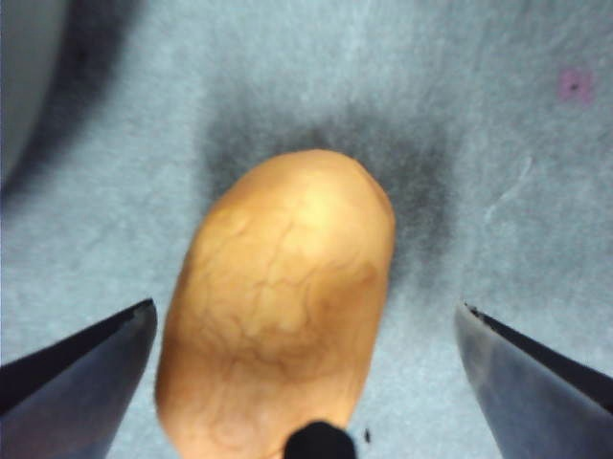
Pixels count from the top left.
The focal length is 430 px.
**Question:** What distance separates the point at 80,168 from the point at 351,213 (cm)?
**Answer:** Roughly 11.0 cm.

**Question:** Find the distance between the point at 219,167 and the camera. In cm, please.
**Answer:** Roughly 15.0 cm.

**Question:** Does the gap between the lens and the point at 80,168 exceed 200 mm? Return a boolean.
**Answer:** False

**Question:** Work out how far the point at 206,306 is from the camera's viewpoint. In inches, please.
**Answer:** Roughly 3.7 in.

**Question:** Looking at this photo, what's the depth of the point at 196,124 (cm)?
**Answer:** Roughly 14.9 cm.

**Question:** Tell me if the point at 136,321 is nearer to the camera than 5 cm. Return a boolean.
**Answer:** False

